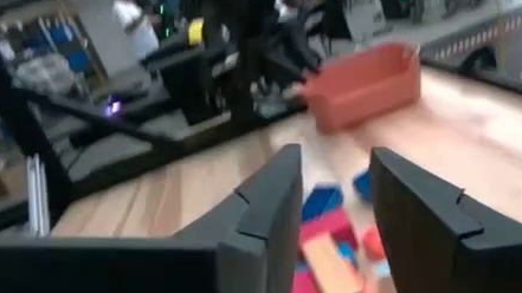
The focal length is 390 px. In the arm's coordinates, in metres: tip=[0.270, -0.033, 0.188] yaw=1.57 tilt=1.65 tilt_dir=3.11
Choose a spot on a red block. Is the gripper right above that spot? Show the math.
Red block: at (305, 284)
Spot straight below the gripper: below the image
Error right in the image ≈ -0.064 m
Error up in the image ≈ 0.148 m
Image right, in the arm's axes = (cos(yaw), sin(yaw)) = (cos(1.57), sin(1.57)) = (0.001, 1.000)
Image up, in the arm's axes = (-sin(yaw), cos(yaw)) = (-1.000, 0.001)
Move = error right * image right + error up * image up = -0.064 * (0.001, 1.000) + 0.148 * (-1.000, 0.001) = (-0.148, -0.064) m
Target = tip + move = (0.270, -0.033) + (-0.148, -0.064) = (0.122, -0.097) m
Distance to move = sqrt((-0.148)^2 + (-0.064)^2) = 0.161 m
Lined up (within 0.02 m)? 0.161 >= 0.02, so no
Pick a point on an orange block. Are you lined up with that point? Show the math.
Orange block: at (337, 280)
Spot straight below the gripper: below the image
Error right in the image ≈ -0.037 m
Error up in the image ≈ 0.134 m
Image right, in the arm's axes = (cos(yaw), sin(yaw)) = (cos(1.57), sin(1.57)) = (0.001, 1.000)
Image up, in the arm's axes = (-sin(yaw), cos(yaw)) = (-1.000, 0.001)
Move = error right * image right + error up * image up = -0.037 * (0.001, 1.000) + 0.134 * (-1.000, 0.001) = (-0.134, -0.037) m
Target = tip + move = (0.270, -0.033) + (-0.134, -0.037) = (0.136, -0.070) m
Distance to move = sqrt((-0.134)^2 + (-0.037)^2) = 0.139 m
Lined up (within 0.02 m)? 0.139 >= 0.02, so no
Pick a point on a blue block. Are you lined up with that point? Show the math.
Blue block: at (324, 200)
Spot straight below the gripper: below the image
Error right in the image ≈ -0.043 m
Error up in the image ≈ 0.266 m
Image right, in the arm's axes = (cos(yaw), sin(yaw)) = (cos(1.57), sin(1.57)) = (0.001, 1.000)
Image up, in the arm's axes = (-sin(yaw), cos(yaw)) = (-1.000, 0.001)
Move = error right * image right + error up * image up = -0.043 * (0.001, 1.000) + 0.266 * (-1.000, 0.001) = (-0.266, -0.043) m
Target = tip + move = (0.270, -0.033) + (-0.266, -0.043) = (0.004, -0.076) m
Distance to move = sqrt((-0.266)^2 + (-0.043)^2) = 0.269 m
Lined up (within 0.02 m)? 0.269 >= 0.02, so no
